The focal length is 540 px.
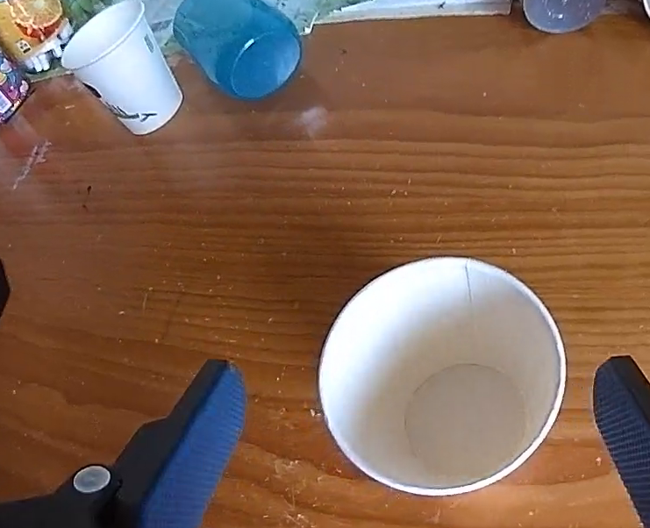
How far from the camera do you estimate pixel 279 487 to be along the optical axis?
0.23 metres

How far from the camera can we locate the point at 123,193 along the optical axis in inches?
14.24

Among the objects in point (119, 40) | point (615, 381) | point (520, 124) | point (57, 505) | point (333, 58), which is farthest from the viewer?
point (333, 58)

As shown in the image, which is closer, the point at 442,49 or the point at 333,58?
the point at 442,49

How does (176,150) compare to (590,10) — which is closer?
(590,10)

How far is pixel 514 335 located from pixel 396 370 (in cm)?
4.9

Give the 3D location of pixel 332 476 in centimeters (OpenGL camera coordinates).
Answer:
(0.1, -9.3, -22.5)

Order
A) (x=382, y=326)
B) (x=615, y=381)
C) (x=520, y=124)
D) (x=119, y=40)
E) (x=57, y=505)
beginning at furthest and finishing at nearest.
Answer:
(x=119, y=40) > (x=520, y=124) > (x=382, y=326) > (x=615, y=381) > (x=57, y=505)

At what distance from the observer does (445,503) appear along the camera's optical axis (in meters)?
0.20

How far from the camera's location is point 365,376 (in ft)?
0.60

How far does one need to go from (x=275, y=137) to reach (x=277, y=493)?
0.697 ft

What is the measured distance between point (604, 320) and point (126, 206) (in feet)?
0.99

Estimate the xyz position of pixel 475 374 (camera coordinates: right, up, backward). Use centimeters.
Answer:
(6.3, -4.8, -22.2)

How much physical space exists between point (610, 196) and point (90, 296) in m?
0.31

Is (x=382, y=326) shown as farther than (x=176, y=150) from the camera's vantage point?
No

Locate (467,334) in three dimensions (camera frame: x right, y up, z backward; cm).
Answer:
(5.3, -2.7, -19.9)

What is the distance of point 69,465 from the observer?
271 millimetres

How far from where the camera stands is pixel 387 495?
0.21 m

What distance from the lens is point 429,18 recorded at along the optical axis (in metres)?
0.35

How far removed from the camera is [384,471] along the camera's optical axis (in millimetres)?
155

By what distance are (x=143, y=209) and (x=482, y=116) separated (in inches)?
8.82

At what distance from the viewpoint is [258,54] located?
0.33 m

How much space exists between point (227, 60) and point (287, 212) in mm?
112
